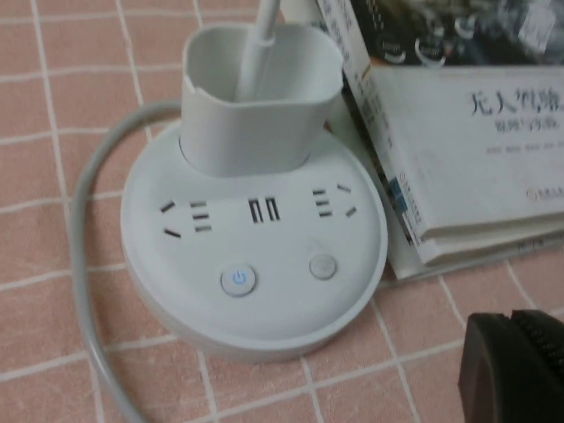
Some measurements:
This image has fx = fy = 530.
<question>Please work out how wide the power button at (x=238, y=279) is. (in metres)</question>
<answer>0.016 m</answer>
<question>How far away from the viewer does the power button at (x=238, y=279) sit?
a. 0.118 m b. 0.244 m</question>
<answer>b. 0.244 m</answer>
